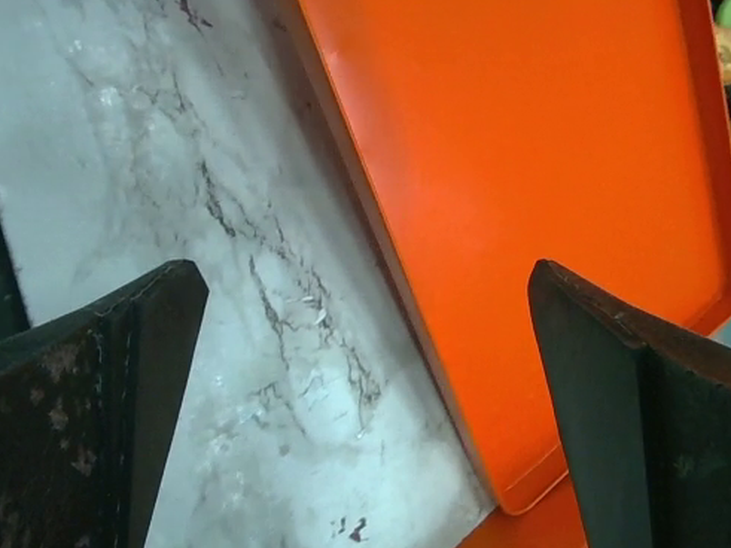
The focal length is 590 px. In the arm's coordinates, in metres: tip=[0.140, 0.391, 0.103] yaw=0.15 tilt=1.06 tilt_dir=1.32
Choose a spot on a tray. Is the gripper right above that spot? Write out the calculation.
Tray: at (499, 20)
Where the gripper would land: (237, 266)
Offset right in the picture ≈ 0.090 m
Offset up in the picture ≈ 0.098 m
Picture right, in the arm's axes = (cos(yaw), sin(yaw)) = (cos(0.15), sin(0.15)) = (0.989, 0.149)
Picture up, in the arm's axes = (-sin(yaw), cos(yaw)) = (-0.149, 0.989)
Move = offset right · picture right + offset up · picture up = 0.090 · (0.989, 0.149) + 0.098 · (-0.149, 0.989) = (0.074, 0.110) m
New position = tip + move = (0.140, 0.391) + (0.074, 0.110) = (0.214, 0.501) m
Distance to move = √(0.074² + 0.110²) = 0.133 m
Lined up (within 0.02 m)? 0.133 ≥ 0.02, so no
